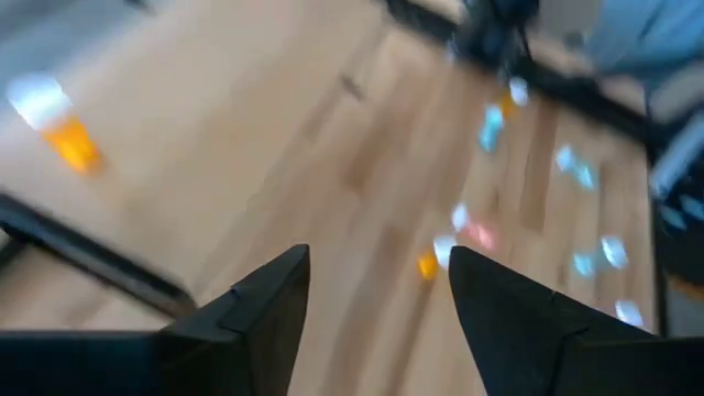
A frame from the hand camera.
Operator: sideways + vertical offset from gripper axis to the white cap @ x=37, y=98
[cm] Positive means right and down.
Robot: (-19.9, -4.1)
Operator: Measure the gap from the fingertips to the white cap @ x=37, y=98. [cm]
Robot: 23.7
